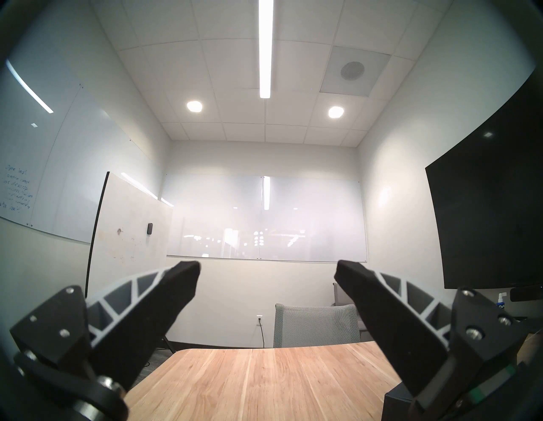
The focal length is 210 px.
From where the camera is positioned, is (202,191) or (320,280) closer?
(320,280)

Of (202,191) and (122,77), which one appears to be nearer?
(122,77)

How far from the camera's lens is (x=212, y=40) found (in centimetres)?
169.0

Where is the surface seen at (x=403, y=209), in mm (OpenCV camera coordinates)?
(1394, 9, 2044)

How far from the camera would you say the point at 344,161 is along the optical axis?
126.76 inches

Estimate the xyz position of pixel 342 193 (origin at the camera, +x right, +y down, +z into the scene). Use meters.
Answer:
(1.084, -0.229, 3.052)

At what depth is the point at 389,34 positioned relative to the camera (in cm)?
147.9

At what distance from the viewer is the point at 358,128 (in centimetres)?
285.2

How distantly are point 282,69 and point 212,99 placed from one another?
940 mm

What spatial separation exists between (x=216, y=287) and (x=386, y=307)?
2.865 meters

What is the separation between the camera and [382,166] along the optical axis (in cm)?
247.5

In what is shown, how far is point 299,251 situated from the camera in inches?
109.97

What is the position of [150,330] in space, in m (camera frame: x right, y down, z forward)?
(-0.045, 0.046, 0.070)

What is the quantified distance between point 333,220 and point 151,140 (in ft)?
9.092

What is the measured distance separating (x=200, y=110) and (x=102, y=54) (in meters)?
1.303

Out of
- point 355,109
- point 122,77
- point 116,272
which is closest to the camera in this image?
point 116,272

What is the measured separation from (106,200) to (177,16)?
167.8 centimetres

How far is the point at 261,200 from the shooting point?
9.857 feet

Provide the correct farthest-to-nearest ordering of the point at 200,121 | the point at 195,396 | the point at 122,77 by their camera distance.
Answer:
the point at 200,121, the point at 122,77, the point at 195,396

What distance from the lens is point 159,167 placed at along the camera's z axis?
2930 mm

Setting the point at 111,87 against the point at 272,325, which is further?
the point at 272,325

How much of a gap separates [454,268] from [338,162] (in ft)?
7.596

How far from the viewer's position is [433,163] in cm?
145.2
